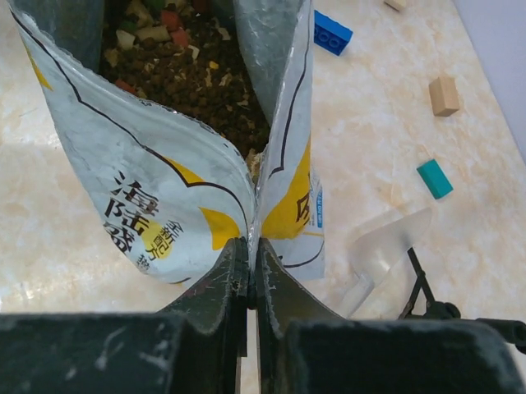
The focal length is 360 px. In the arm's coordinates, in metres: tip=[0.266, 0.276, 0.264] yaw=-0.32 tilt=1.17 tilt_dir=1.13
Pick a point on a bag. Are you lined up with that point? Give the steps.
Bag: at (179, 201)
Where the gripper would land if lowered vertically: (191, 281)
Error right in the image ≈ -0.030 m
Error up in the image ≈ 0.022 m
Image right, in the arm's axes = (cos(yaw), sin(yaw)) = (cos(-0.32), sin(-0.32)) = (0.949, -0.315)
Image up, in the arm's axes = (-sin(yaw), cos(yaw)) = (0.315, 0.949)
Move = error right × image right + error up × image up = -0.030 × (0.949, -0.315) + 0.022 × (0.315, 0.949) = (-0.022, 0.030) m
New position = tip + move = (0.266, 0.276) + (-0.022, 0.030) = (0.244, 0.306) m
Distance to move = √((-0.022)² + 0.030²) = 0.037 m
Lined up (within 0.02 m)? 0.037 ≥ 0.02, so no
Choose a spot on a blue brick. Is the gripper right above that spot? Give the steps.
Blue brick: at (331, 33)
Where the gripper would land if lowered vertically: (191, 281)
Error right in the image ≈ 0.160 m
Error up in the image ≈ 0.319 m
Image right, in the arm's axes = (cos(yaw), sin(yaw)) = (cos(-0.32), sin(-0.32)) = (0.949, -0.315)
Image up, in the arm's axes = (-sin(yaw), cos(yaw)) = (0.315, 0.949)
Move = error right × image right + error up × image up = 0.160 × (0.949, -0.315) + 0.319 × (0.315, 0.949) = (0.252, 0.252) m
New position = tip + move = (0.266, 0.276) + (0.252, 0.252) = (0.518, 0.528) m
Distance to move = √(0.252² + 0.252²) = 0.356 m
Lined up (within 0.02 m)? 0.356 ≥ 0.02, so no
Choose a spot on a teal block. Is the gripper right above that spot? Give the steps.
Teal block: at (431, 172)
Where the gripper would land if lowered vertically: (191, 281)
Error right in the image ≈ 0.307 m
Error up in the image ≈ 0.146 m
Image right, in the arm's axes = (cos(yaw), sin(yaw)) = (cos(-0.32), sin(-0.32)) = (0.949, -0.315)
Image up, in the arm's axes = (-sin(yaw), cos(yaw)) = (0.315, 0.949)
Move = error right × image right + error up × image up = 0.307 × (0.949, -0.315) + 0.146 × (0.315, 0.949) = (0.337, 0.042) m
New position = tip + move = (0.266, 0.276) + (0.337, 0.042) = (0.603, 0.318) m
Distance to move = √(0.337² + 0.042²) = 0.340 m
Lined up (within 0.02 m)? 0.340 ≥ 0.02, so no
